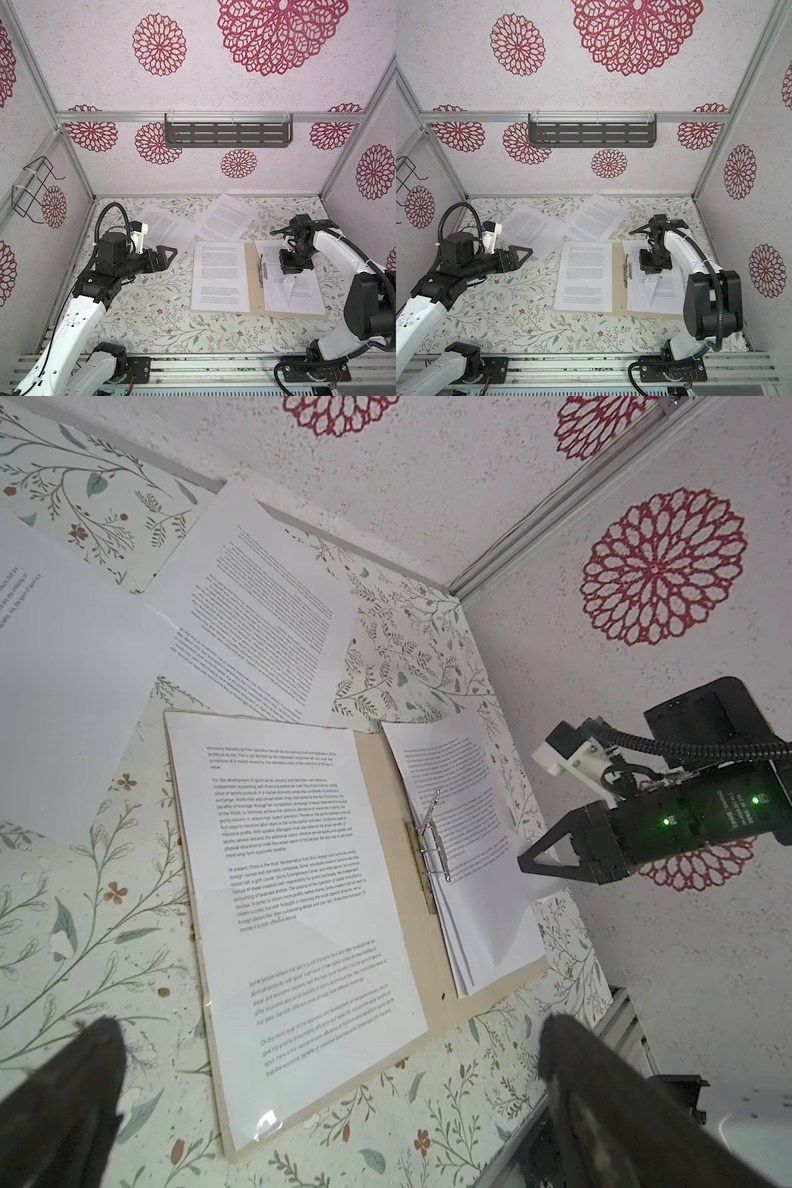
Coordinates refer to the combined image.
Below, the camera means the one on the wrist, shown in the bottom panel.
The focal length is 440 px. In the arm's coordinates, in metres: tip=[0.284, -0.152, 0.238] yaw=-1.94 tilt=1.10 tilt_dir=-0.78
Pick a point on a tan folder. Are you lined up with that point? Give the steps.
Tan folder: pixel (428, 952)
Going straight down, the gripper lands at: (88, 1046)
Error right in the picture: about 0.306 m
Error up in the picture: about 0.078 m
Picture right, in the arm's axes = (cos(yaw), sin(yaw)) = (cos(-1.94), sin(-1.94)) = (-0.361, -0.933)
Picture up, in the arm's axes = (-sin(yaw), cos(yaw)) = (0.933, -0.361)
Move = error right * picture right + error up * picture up = 0.306 * (-0.361, -0.933) + 0.078 * (0.933, -0.361) = (-0.038, -0.314) m
New position = tip + move = (0.284, -0.152) + (-0.038, -0.314) = (0.246, -0.466) m
Length of the move = sqrt((-0.038)^2 + (-0.314)^2) = 0.316 m
Lined up (within 0.02 m)? 0.316 >= 0.02, so no
